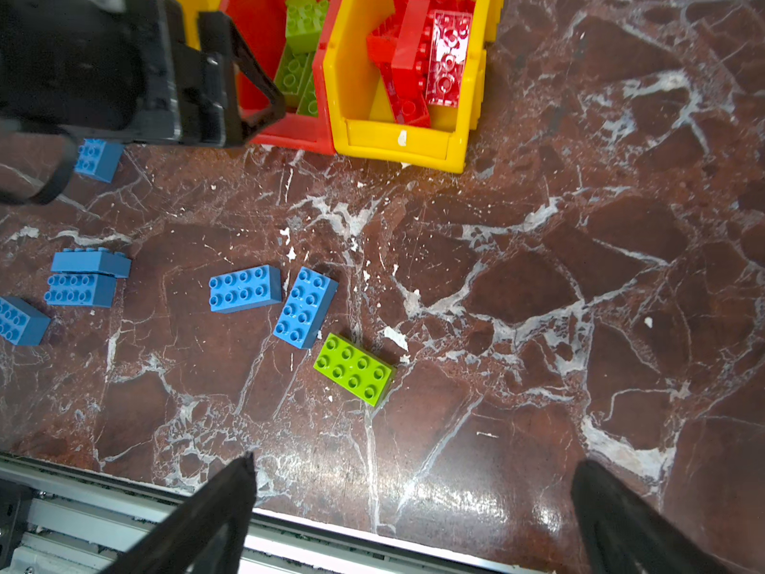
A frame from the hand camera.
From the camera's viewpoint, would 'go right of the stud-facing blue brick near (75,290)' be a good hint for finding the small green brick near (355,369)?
yes
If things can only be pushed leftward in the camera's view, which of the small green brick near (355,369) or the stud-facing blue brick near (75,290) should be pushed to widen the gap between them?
the stud-facing blue brick
